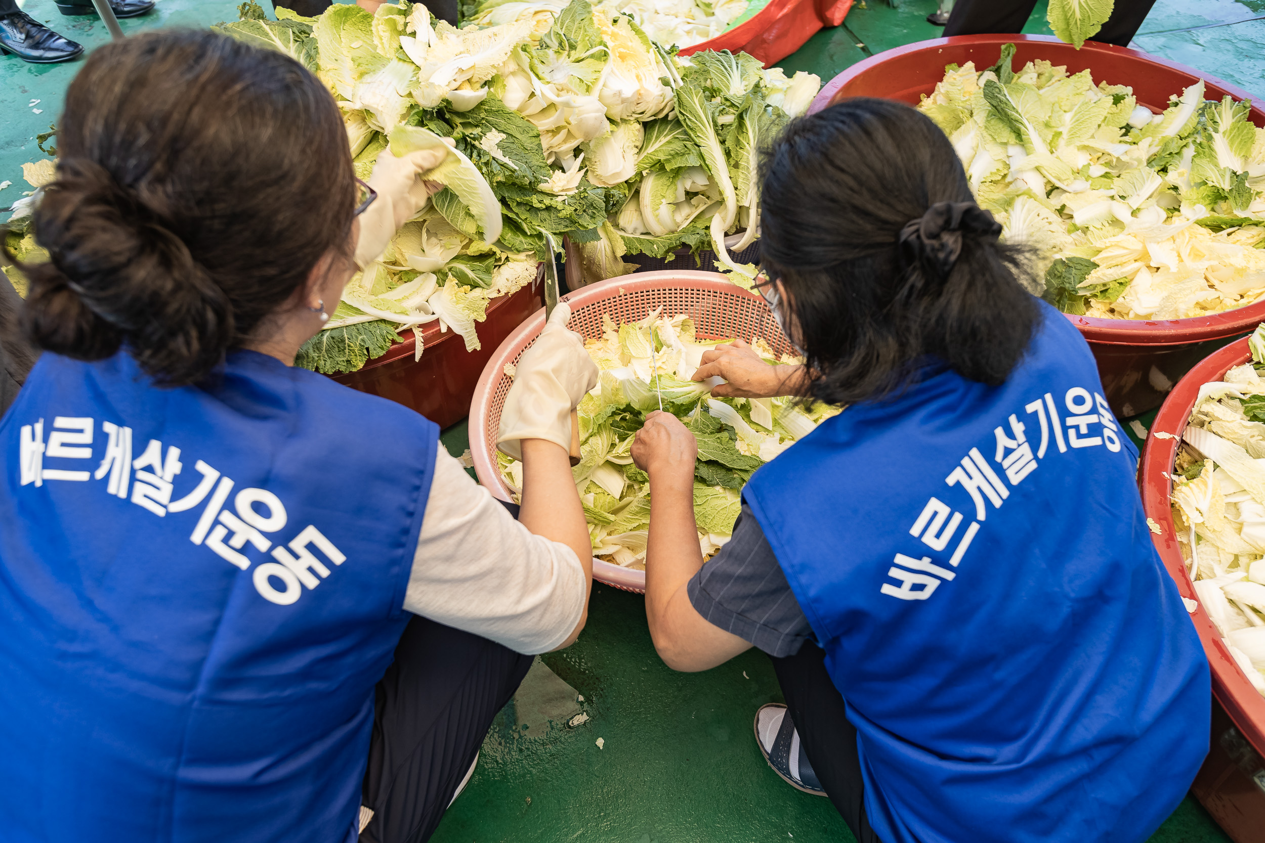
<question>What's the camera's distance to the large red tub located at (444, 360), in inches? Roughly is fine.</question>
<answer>52 inches</answer>
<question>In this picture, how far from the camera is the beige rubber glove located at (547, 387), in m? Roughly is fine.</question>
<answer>1.00 metres</answer>
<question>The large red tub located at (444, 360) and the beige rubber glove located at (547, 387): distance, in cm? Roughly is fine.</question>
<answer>37 centimetres</answer>
